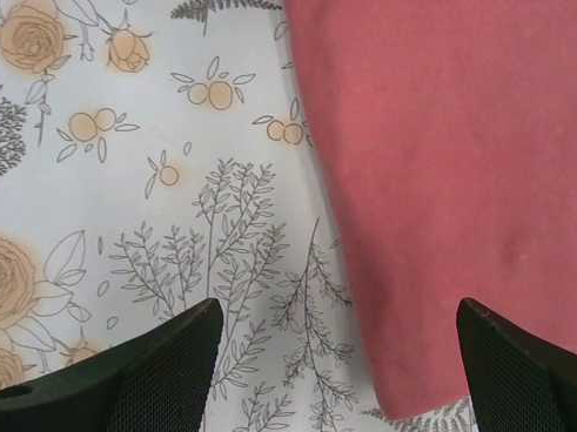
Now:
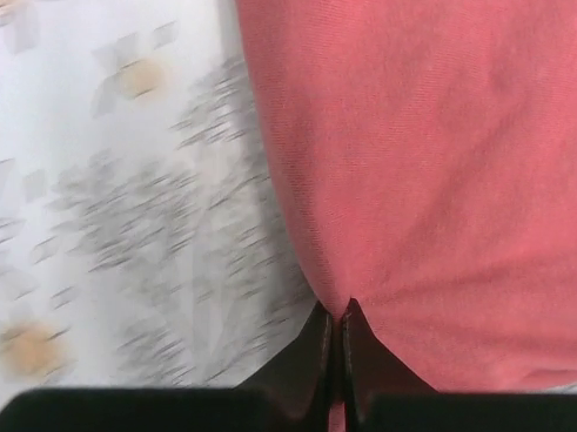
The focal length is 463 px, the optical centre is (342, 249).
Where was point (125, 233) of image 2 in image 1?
[155, 275]
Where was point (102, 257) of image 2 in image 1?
[139, 293]
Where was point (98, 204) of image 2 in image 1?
[138, 256]
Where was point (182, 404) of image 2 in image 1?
on the gripper
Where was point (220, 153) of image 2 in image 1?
[220, 220]
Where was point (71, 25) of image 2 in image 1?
[129, 145]
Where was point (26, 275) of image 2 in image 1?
[87, 306]
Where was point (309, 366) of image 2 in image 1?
on the gripper
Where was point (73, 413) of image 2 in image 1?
on the gripper
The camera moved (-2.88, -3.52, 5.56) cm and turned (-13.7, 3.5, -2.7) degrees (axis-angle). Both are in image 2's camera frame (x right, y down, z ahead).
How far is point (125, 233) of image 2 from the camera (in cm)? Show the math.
Match in image 1: (155, 275)
Lens distortion: small
Corrected for the turn = (155, 275) rotated by (13.7, -3.5, 2.7) degrees = (119, 152)
Disparity in y = 152 - 233 = -81 px
Pixels from centre = 152 - 249 = -97 px
Depth = (focal length * move down - pixels from centre * move ahead) / disparity = (463 * (-3.52) - (-97) * 5.56) / (-81) = (-1629.76 - (-539.32)) / (-81) = -1090.44 / (-81) = 13.5 cm
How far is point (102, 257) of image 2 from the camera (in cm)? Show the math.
Match in image 1: (139, 293)
Lens distortion: small
Corrected for the turn = (139, 293) rotated by (13.7, -3.5, 2.7) degrees = (103, 171)
Disparity in y = 171 - 257 = -86 px
Pixels from centre = 171 - 249 = -78 px
Depth = (focal length * move down - pixels from centre * move ahead) / disparity = (463 * (-3.52) - (-78) * 5.56) / (-86) = (-1629.76 - (-433.68)) / (-86) = -1196.08 / (-86) = 13.9 cm
